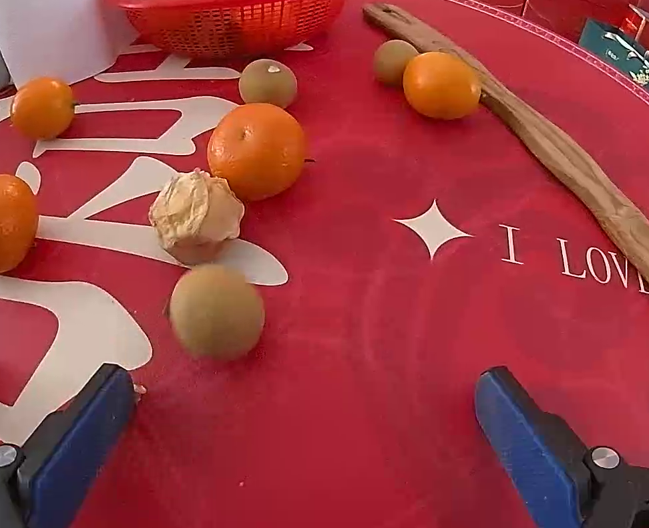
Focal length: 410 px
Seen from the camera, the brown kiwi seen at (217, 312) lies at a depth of 10.5 centimeters.
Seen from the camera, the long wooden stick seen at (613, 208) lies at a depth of 15.2 centimeters.
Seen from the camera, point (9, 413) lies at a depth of 9.9 centimeters.
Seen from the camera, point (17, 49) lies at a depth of 17.3 centimeters.
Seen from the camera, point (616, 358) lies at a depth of 12.1 centimeters.
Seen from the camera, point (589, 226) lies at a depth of 15.7 centimeters.
